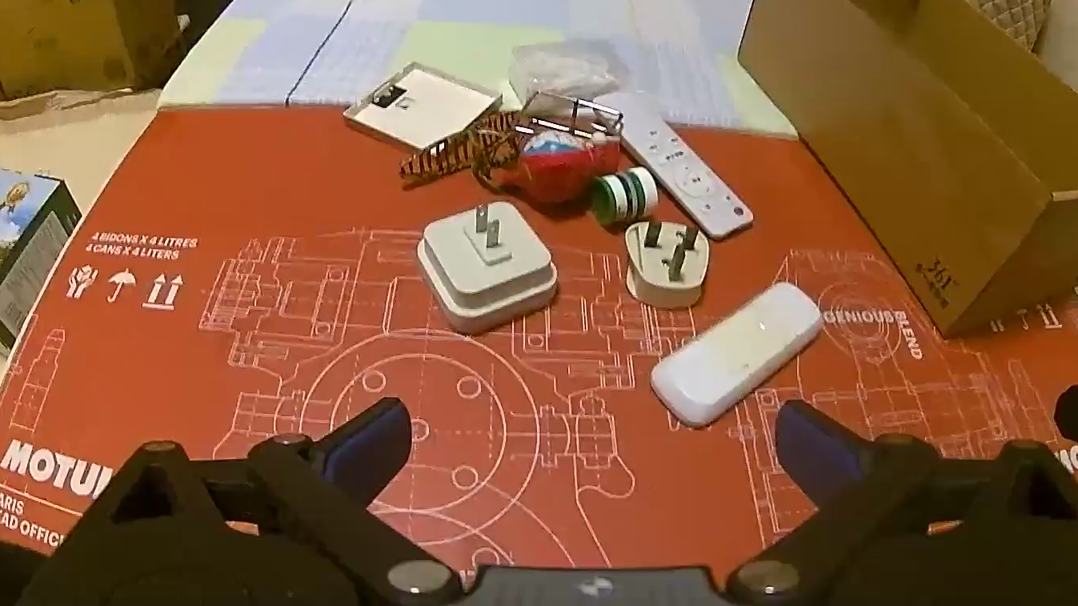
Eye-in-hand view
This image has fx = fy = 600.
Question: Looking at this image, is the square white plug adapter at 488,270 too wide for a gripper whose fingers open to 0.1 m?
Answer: no

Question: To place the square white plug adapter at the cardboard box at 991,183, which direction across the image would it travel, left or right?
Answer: right

